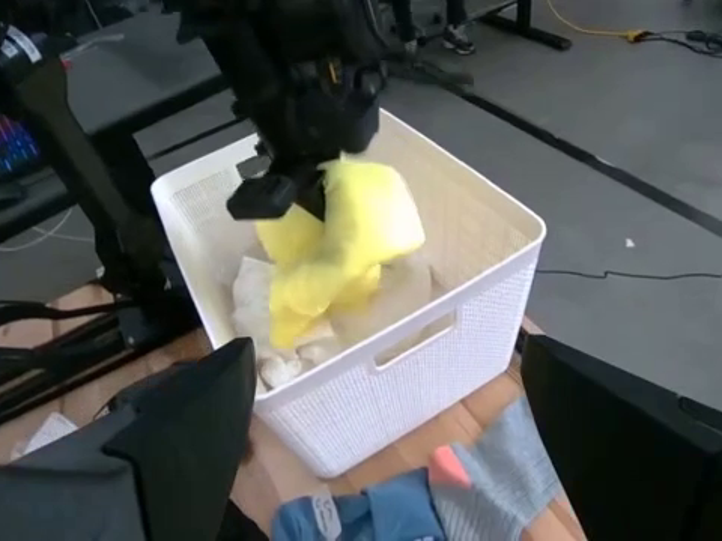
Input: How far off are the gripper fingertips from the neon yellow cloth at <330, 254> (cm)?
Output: 33.7 centimetres
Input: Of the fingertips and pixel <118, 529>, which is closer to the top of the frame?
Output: the fingertips
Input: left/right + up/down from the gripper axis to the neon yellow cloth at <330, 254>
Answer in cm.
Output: left: 2.9 centimetres; down: 8.5 centimetres
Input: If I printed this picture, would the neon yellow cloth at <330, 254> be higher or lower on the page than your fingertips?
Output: higher
